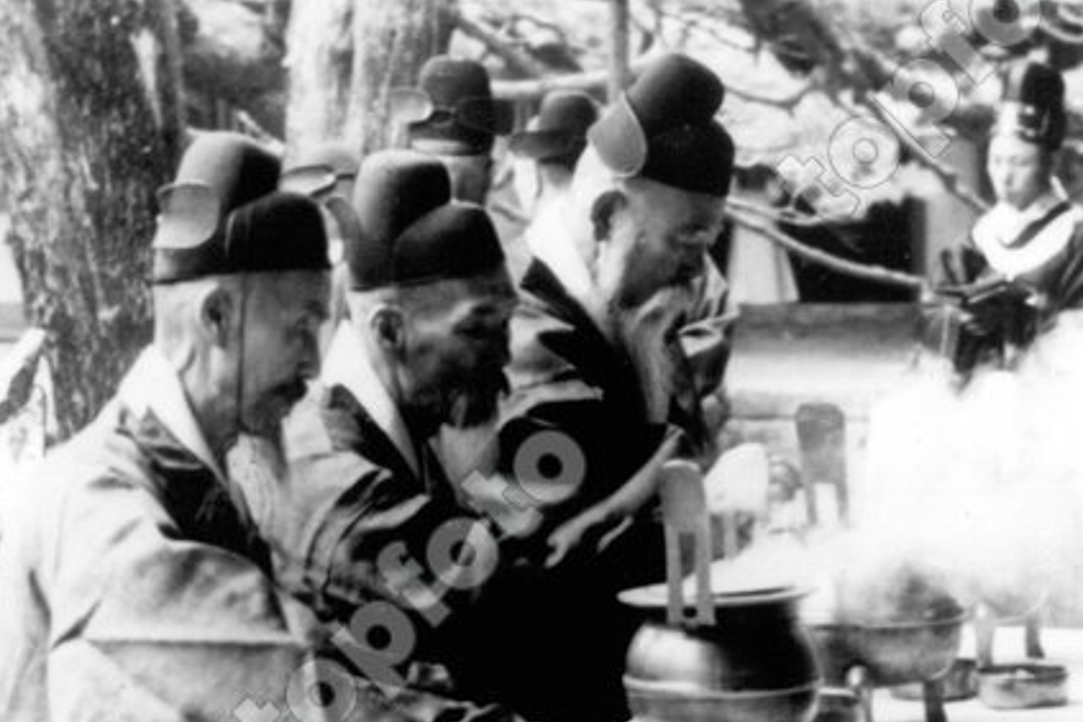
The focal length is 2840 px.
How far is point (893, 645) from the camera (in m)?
4.457
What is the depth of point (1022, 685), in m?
4.766
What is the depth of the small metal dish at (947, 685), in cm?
483.2
